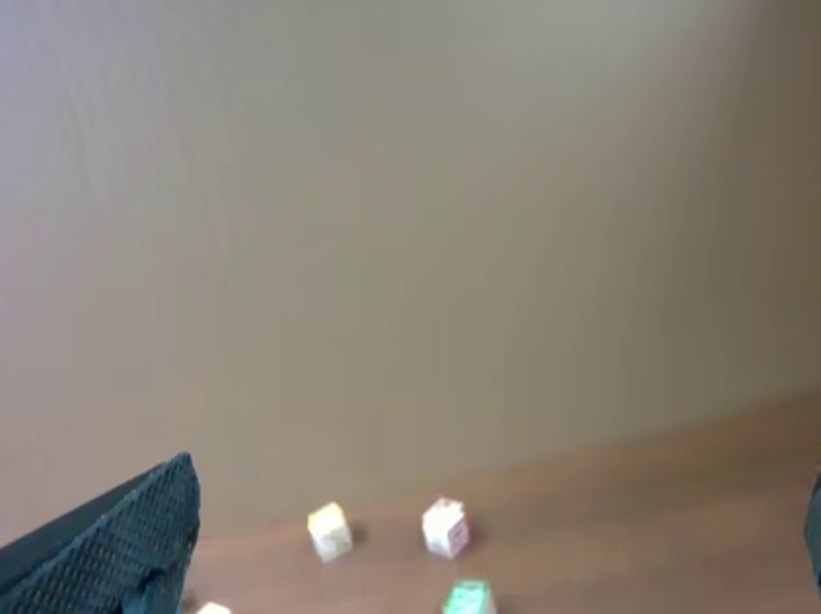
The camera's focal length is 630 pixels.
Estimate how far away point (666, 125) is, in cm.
62.0
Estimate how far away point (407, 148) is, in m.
0.605
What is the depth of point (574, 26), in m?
0.592
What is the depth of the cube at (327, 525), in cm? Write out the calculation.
Real size ≈ 4.8 cm
Opposite edges: (321, 507), (338, 554)
Size in pixels = √((338 - 321)² + (554 - 507)²) = 50 px
Depth = focal length · real size / size in pixels = 630 · 4.8 / 50 = 60.5 cm
